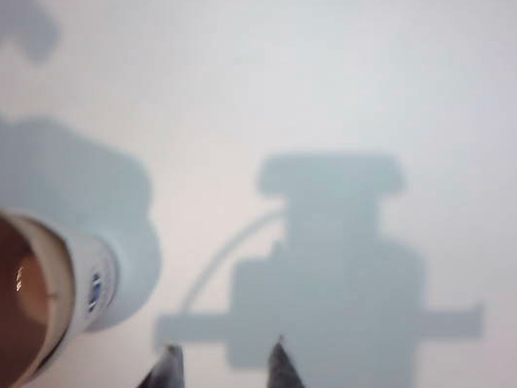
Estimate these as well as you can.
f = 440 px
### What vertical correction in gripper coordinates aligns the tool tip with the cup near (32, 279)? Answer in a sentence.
Move 9.2 centimeters down.

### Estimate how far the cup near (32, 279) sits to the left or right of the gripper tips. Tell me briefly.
12.1 centimeters to the left or so.

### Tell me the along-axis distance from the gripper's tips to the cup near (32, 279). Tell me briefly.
About 11.0 centimeters.

